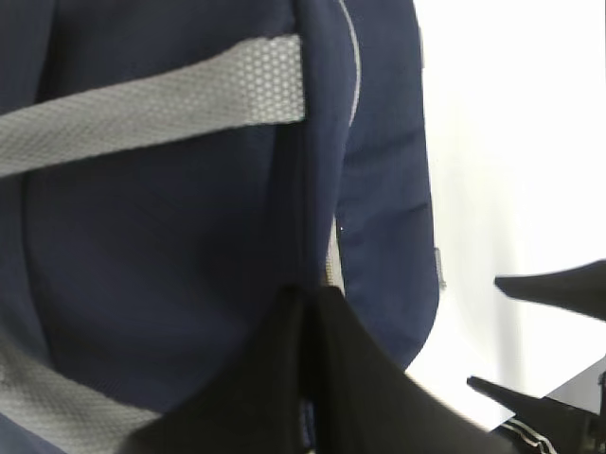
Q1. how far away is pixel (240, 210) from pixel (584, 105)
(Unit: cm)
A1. 60.7 centimeters

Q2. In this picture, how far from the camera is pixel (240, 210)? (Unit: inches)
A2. 6.1 inches

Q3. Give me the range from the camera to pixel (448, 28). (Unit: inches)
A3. 18.3 inches

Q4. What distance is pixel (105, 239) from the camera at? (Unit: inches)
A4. 5.9 inches

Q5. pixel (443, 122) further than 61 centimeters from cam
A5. no

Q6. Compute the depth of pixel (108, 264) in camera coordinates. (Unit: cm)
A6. 15.2 centimeters

